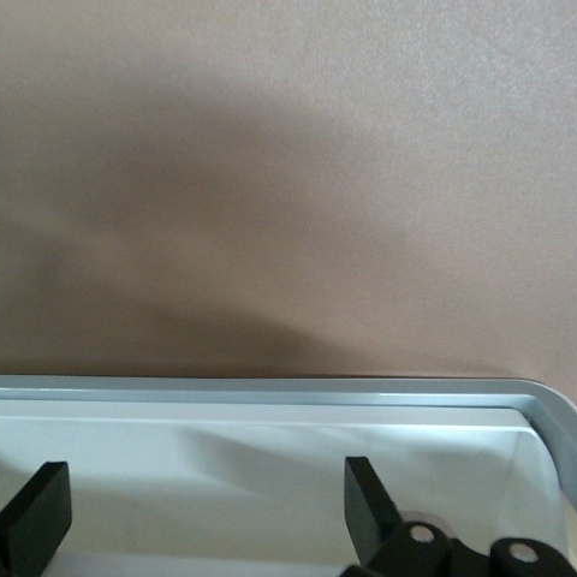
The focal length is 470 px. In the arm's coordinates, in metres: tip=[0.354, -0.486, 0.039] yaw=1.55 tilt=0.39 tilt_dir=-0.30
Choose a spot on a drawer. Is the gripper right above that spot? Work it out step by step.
Drawer: at (212, 391)
Spot straight below the gripper: (216, 439)
Offset right in the image ≈ -0.004 m
Offset up in the image ≈ 0.010 m
Image right, in the arm's axes = (cos(yaw), sin(yaw)) = (cos(1.55), sin(1.55)) = (0.021, 1.000)
Image up, in the arm's axes = (-sin(yaw), cos(yaw)) = (-1.000, 0.021)
Move = offset right * image right + offset up * image up = -0.004 * (0.021, 1.000) + 0.010 * (-1.000, 0.021) = (-0.010, -0.004) m
Target = tip + move = (0.354, -0.486) + (-0.010, -0.004) = (0.344, -0.490) m
Length of the move = sqrt((-0.010)^2 + (-0.004)^2) = 0.011 m
Lined up (within 0.02 m)? 0.011 < 0.02, so yes
